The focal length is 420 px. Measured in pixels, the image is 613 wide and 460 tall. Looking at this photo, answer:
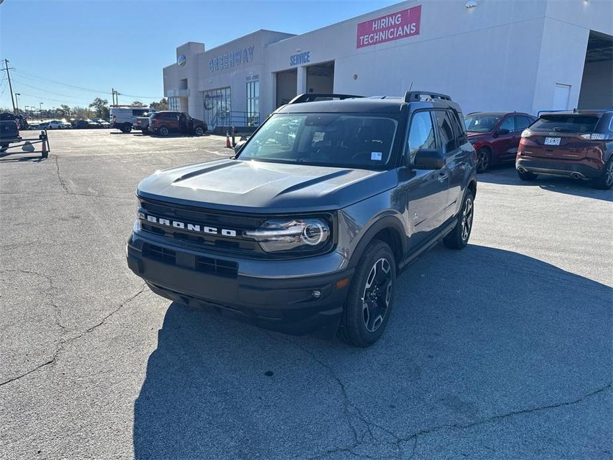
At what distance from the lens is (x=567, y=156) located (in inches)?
393

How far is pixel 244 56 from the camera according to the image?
120 feet

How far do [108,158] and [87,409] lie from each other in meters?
16.6

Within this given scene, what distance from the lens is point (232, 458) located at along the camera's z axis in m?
2.28

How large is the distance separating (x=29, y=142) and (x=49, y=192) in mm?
11562

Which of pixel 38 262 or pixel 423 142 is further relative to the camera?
pixel 38 262

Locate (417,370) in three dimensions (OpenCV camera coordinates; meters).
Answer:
(0.82, 1.03, 3.11)

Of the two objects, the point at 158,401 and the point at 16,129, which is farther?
the point at 16,129

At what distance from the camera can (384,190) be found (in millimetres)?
3344

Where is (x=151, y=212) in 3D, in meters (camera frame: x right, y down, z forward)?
(-1.20, -0.14, 3.25)

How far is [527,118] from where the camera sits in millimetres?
14102

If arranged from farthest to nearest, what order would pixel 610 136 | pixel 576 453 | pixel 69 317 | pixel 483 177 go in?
pixel 483 177 → pixel 610 136 → pixel 69 317 → pixel 576 453

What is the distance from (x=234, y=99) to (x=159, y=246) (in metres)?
38.5

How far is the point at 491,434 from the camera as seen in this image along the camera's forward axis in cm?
250

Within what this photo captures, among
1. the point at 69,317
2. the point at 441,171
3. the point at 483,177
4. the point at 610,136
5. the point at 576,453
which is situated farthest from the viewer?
the point at 483,177

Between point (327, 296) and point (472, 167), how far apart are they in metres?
4.05

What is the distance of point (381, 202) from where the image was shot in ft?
10.7

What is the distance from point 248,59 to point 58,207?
31.2 meters

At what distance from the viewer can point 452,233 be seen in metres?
5.76

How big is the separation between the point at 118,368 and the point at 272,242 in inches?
58.6

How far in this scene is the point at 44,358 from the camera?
3152mm

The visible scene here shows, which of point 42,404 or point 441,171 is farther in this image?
point 441,171

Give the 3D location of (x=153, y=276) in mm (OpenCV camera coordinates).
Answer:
(-1132, 341, 3119)
